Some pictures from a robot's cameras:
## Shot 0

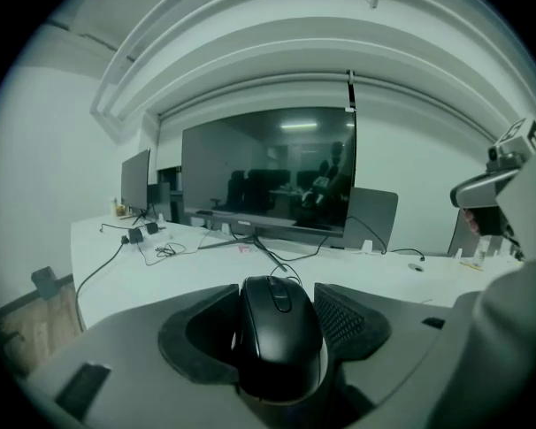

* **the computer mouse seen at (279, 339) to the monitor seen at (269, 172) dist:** 38.1 centimetres
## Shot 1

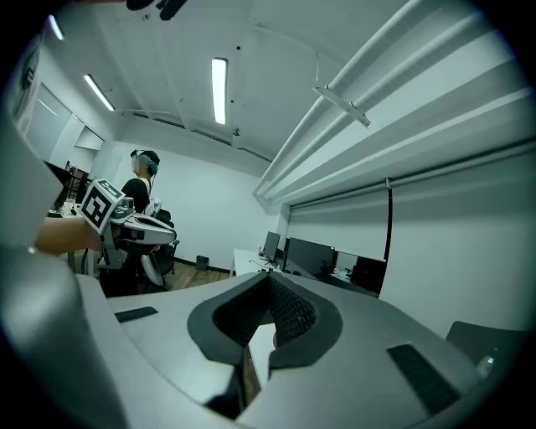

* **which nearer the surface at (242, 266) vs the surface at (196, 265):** the surface at (242, 266)
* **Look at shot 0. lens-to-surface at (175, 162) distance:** 108.0 centimetres
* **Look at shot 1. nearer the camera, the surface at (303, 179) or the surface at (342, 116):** the surface at (342, 116)
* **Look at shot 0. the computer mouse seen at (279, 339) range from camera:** 6.3 centimetres
